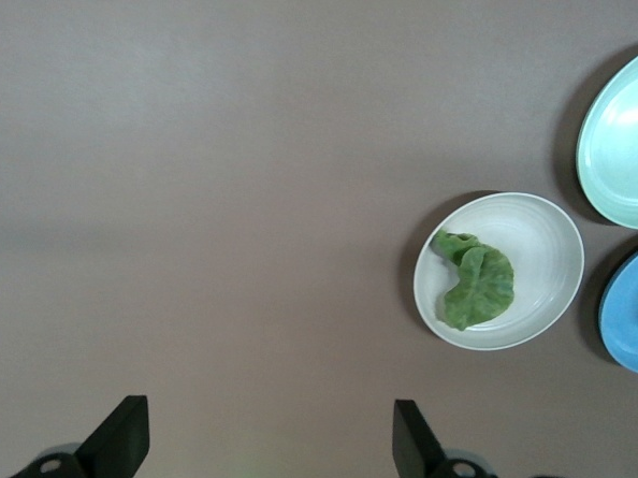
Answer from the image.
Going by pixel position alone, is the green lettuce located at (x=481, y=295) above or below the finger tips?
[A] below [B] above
B
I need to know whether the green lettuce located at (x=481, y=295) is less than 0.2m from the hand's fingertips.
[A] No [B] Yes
A
